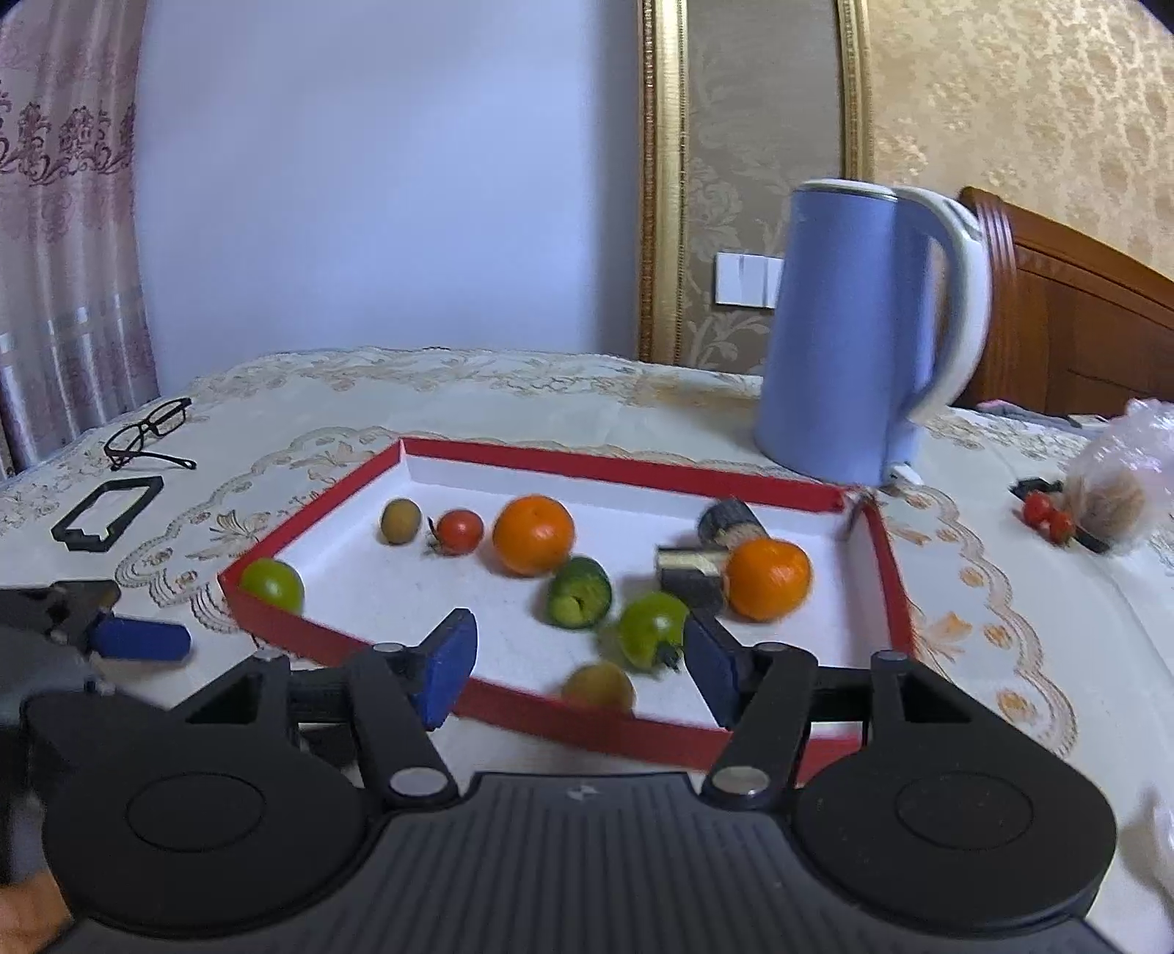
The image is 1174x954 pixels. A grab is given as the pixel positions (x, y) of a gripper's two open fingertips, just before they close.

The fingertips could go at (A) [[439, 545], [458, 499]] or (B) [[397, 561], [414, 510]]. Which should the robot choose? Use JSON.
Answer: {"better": "B", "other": "misses"}

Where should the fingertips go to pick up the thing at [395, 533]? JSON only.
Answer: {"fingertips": [[380, 556], [423, 514]]}

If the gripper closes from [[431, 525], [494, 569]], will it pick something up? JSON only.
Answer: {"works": false, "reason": "blocked"}

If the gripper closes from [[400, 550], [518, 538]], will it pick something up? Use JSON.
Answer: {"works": false, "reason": "blocked"}

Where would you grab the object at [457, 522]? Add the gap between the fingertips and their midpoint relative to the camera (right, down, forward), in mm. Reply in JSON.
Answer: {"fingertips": [[433, 580], [486, 517]], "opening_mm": 67, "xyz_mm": [-68, 33, 307]}

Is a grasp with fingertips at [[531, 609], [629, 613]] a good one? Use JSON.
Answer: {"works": true}

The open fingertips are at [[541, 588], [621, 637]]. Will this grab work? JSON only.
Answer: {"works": true}

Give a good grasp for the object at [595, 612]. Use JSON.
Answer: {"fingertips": [[525, 611], [633, 610]]}

